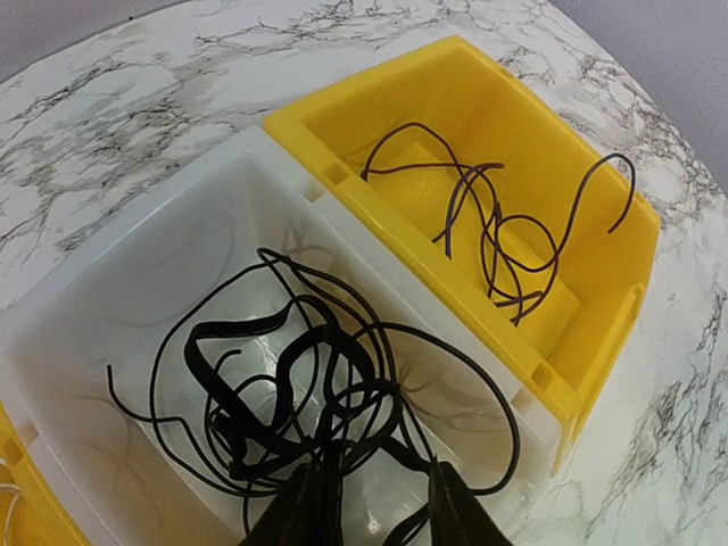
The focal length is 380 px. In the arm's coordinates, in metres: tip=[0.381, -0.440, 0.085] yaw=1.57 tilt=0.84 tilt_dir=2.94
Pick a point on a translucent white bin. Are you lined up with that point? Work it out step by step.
Translucent white bin: at (137, 262)
Where the gripper would land if it went straight down: (343, 462)
Error right in the picture ~ -0.074 m
Error up in the picture ~ 0.060 m
Picture right, in the arm's axes = (cos(yaw), sin(yaw)) = (cos(1.57), sin(1.57)) = (0.001, 1.000)
Picture up, in the arm's axes = (-sin(yaw), cos(yaw)) = (-1.000, 0.001)
Move = error right * picture right + error up * picture up = -0.074 * (0.001, 1.000) + 0.060 * (-1.000, 0.001) = (-0.060, -0.074) m
Target = tip + move = (0.381, -0.440) + (-0.060, -0.074) = (0.321, -0.514) m
Distance to move = sqrt((-0.060)**2 + (-0.074)**2) = 0.095 m
Lined up (within 0.02 m)? 0.095 >= 0.02, so no
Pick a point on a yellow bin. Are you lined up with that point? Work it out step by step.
Yellow bin: at (592, 296)
Where the gripper would land if it went straight down: (343, 462)
Error right in the picture ~ 0.144 m
Error up in the picture ~ 0.080 m
Picture right, in the arm's axes = (cos(yaw), sin(yaw)) = (cos(1.57), sin(1.57)) = (0.001, 1.000)
Picture up, in the arm's axes = (-sin(yaw), cos(yaw)) = (-1.000, 0.001)
Move = error right * picture right + error up * picture up = 0.144 * (0.001, 1.000) + 0.080 * (-1.000, 0.001) = (-0.080, 0.144) m
Target = tip + move = (0.381, -0.440) + (-0.080, 0.144) = (0.301, -0.296) m
Distance to move = sqrt((-0.080)**2 + 0.144**2) = 0.165 m
Lined up (within 0.02 m)? 0.165 >= 0.02, so no
